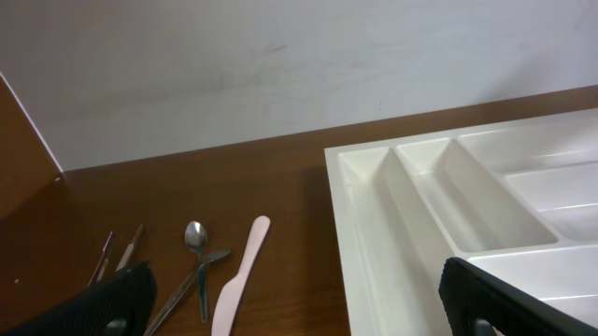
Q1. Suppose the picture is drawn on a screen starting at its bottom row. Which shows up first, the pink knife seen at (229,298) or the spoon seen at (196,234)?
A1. the pink knife

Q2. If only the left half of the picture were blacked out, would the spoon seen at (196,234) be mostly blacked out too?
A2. yes

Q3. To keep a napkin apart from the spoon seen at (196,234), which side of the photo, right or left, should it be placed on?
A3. right

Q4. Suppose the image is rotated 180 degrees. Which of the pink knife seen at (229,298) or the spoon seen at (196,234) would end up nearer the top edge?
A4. the pink knife

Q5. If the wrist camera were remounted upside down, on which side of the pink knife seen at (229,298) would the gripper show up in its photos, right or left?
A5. left

